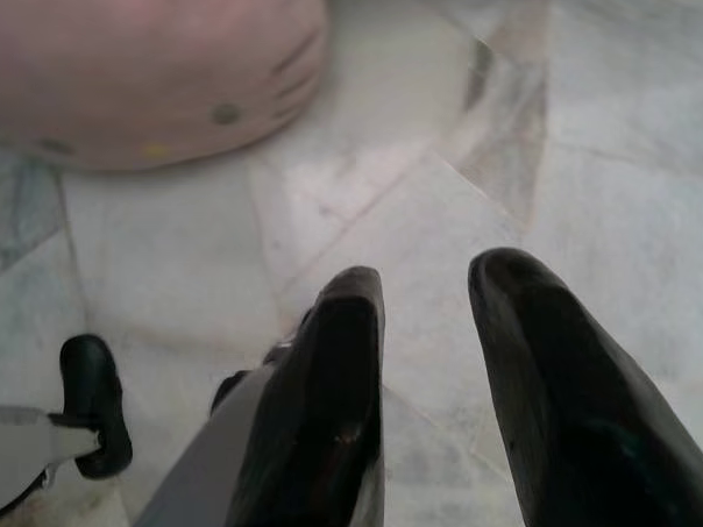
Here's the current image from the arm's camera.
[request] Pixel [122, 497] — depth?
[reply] It's 66 centimetres away.
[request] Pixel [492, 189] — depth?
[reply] It's 65 centimetres away.
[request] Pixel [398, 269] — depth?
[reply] It's 65 centimetres away.
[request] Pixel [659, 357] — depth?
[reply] It's 65 centimetres away.
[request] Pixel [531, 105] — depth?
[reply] It's 65 centimetres away.
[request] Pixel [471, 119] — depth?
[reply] It's 65 centimetres away.
